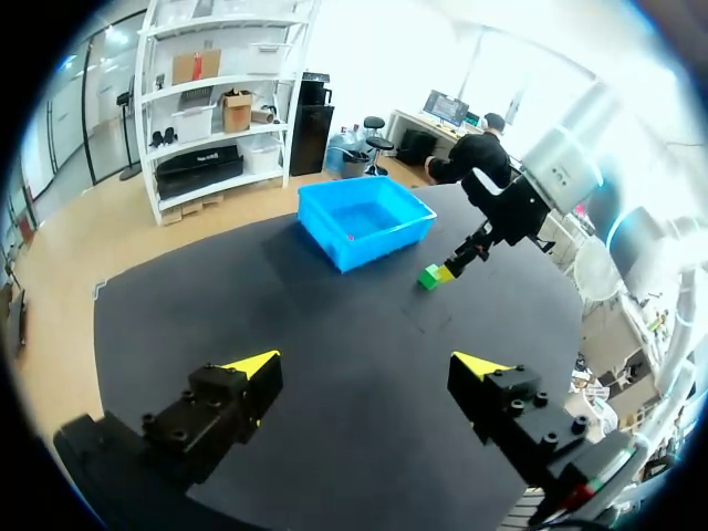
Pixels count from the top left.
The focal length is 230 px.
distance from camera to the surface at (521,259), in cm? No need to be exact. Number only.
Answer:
58
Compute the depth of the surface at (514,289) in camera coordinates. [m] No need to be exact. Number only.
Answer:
0.47
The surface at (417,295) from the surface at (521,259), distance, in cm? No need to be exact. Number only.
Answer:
44
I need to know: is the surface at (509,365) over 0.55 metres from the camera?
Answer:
No
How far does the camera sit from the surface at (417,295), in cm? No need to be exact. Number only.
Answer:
38
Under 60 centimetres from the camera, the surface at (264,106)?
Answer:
No
